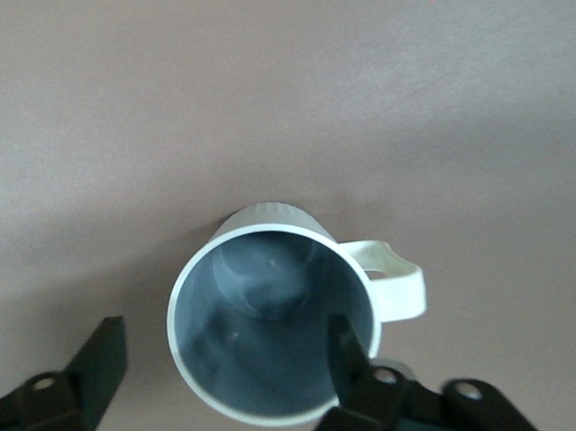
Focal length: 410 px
For the TCP to aim directly at the small light grey-beige cup seen at <271, 331>, the required in-plane correction is 0.021 metres to the right and 0.029 metres down.
The approach-axis offset between the TCP and the small light grey-beige cup seen at <271, 331> is 0.053 metres.
